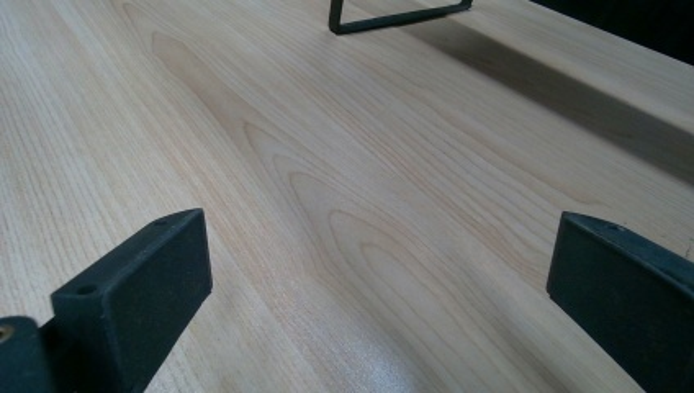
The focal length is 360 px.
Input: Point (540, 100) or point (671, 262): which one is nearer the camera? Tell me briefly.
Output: From the camera's viewpoint, the closer of point (540, 100) and point (671, 262) is point (671, 262).
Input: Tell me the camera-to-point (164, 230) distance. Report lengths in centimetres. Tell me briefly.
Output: From the viewpoint of this photo, point (164, 230) is 7.8 centimetres away.
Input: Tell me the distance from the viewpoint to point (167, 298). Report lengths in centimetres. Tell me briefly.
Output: From where the picture was taken, point (167, 298) is about 7.4 centimetres away.
